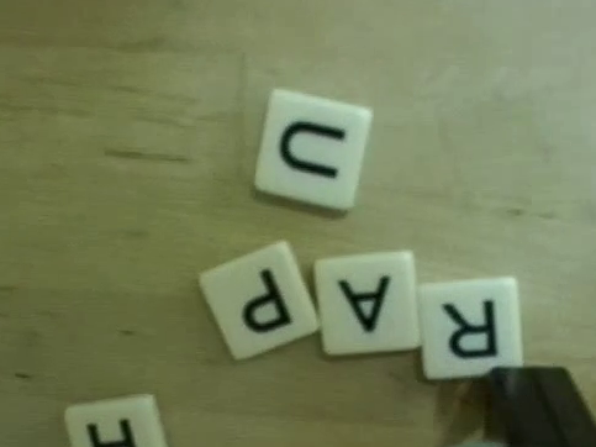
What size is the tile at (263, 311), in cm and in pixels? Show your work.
Real size ≈ 1.9 cm
Edges: (242, 257), (277, 347)
Size in the image = sqrt((277 - 242)^2 + (347 - 257)^2) = 97 px
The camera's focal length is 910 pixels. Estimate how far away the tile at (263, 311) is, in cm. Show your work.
Distance from the camera = focal length * real size / size in the image = 910 * 1.9 / 97 = 17.8 cm
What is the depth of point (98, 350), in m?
0.18
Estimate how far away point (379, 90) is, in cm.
16.4
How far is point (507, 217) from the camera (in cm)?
16.8
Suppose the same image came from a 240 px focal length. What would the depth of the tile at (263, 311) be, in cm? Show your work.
Distance from the camera = focal length * real size / size in the image = 240 * 1.9 / 97 = 4.7 cm
